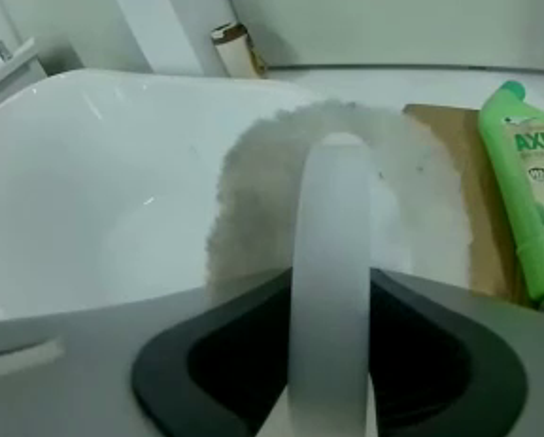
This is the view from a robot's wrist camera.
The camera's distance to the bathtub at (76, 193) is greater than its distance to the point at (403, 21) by 0.556 m.
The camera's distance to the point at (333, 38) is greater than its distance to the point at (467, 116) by 0.319 m.
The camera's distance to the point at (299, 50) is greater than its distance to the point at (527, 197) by 0.484 m.
